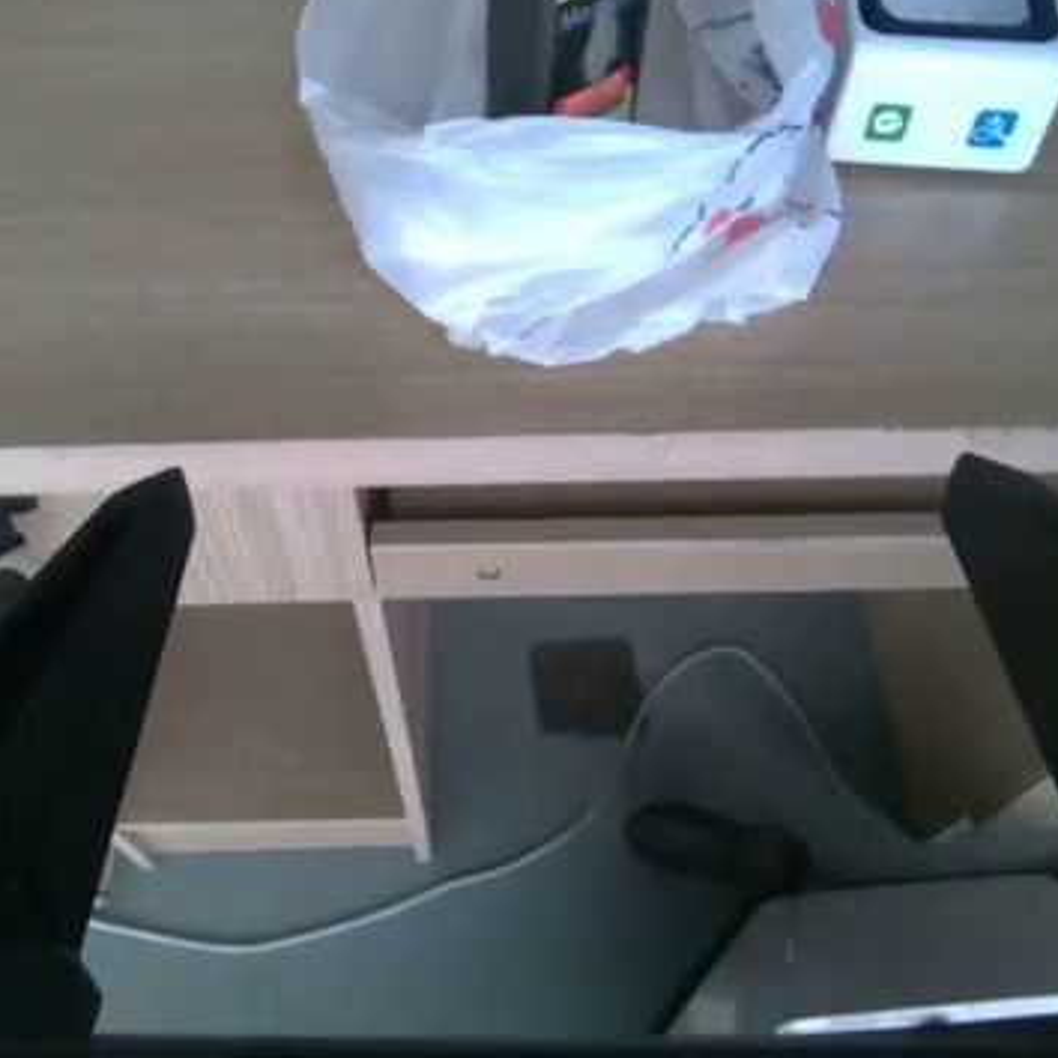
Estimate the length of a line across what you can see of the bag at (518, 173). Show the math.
Actual size ≈ 18.2 cm
Edge pixels: (333, 173), (832, 173)
Size in pixels = 832 − 333 = 499 px
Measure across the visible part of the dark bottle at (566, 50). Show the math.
Actual size ≈ 6.0 cm
Edge pixels: (488, 50), (641, 50)
Size in pixels = 641 − 488 = 153 px
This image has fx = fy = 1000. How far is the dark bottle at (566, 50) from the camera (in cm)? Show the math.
Distance from the camera = focal length × actual size ÷ size in pixels = 1000 × 6.0 ÷ 153 = 39.2 cm
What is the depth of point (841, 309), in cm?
37.6
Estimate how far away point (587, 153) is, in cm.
30.4
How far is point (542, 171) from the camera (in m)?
0.306
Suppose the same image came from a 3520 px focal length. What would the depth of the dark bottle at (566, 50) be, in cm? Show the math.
Distance from the camera = focal length × actual size ÷ size in pixels = 3520 × 6.0 ÷ 153 = 138.0 cm
